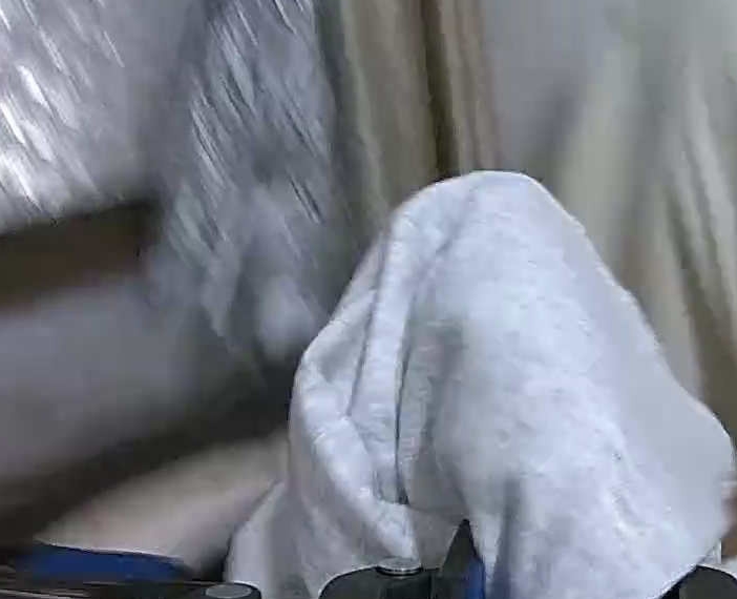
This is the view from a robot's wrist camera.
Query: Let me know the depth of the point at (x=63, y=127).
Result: around 1019mm
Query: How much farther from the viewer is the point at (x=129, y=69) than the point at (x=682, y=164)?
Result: around 280mm
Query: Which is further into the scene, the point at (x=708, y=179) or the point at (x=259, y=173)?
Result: the point at (x=259, y=173)
